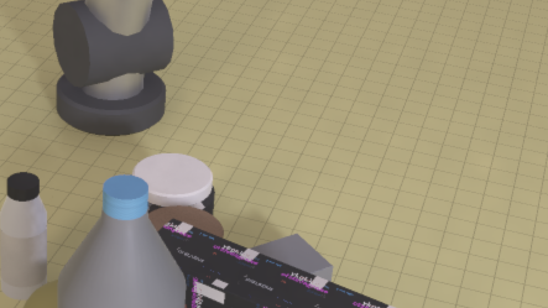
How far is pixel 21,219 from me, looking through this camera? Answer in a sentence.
Looking through the camera, pixel 21,219 is about 3.8 ft away.
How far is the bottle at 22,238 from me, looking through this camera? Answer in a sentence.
Looking through the camera, the bottle at 22,238 is about 3.9 ft away.
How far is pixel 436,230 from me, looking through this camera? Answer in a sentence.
Looking through the camera, pixel 436,230 is about 4.5 ft away.
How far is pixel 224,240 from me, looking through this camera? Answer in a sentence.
Looking through the camera, pixel 224,240 is about 3.4 ft away.
